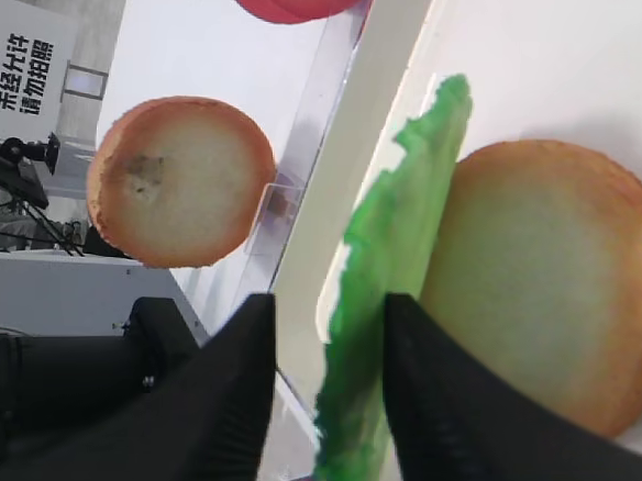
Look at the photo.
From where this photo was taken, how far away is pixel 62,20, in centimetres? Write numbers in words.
two hundred twenty centimetres
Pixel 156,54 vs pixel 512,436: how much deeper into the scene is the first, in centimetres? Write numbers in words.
forty-three centimetres
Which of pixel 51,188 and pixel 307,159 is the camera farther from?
pixel 51,188
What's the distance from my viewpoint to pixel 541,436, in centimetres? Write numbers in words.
seven centimetres
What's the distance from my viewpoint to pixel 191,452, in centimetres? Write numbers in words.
six centimetres
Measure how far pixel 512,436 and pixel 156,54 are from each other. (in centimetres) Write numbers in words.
fifty centimetres
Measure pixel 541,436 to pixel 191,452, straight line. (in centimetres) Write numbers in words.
four centimetres
